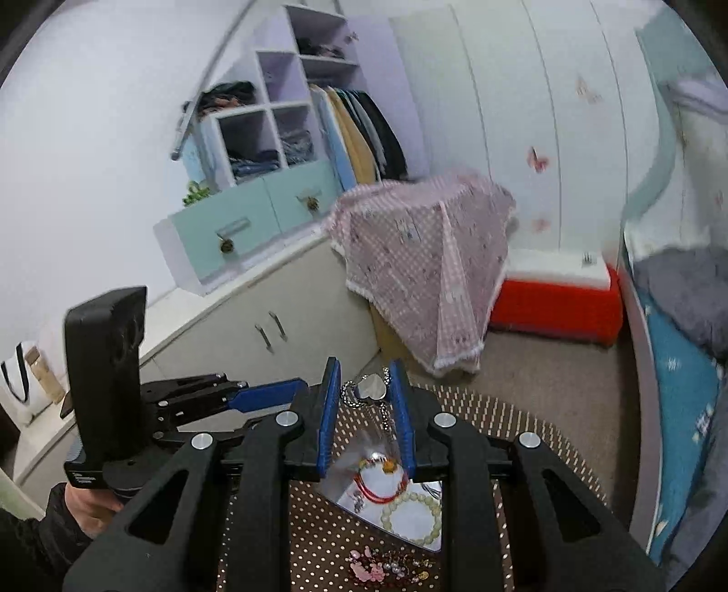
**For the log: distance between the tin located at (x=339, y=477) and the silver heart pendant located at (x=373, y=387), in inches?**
~8.6 inches

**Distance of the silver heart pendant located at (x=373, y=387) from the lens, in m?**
~0.117 meters

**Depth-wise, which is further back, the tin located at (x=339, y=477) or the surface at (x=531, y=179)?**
the surface at (x=531, y=179)

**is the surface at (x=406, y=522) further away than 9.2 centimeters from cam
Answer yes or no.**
yes

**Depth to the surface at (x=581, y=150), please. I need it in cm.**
~92.2 centimeters

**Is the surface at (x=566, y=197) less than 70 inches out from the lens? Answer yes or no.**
yes

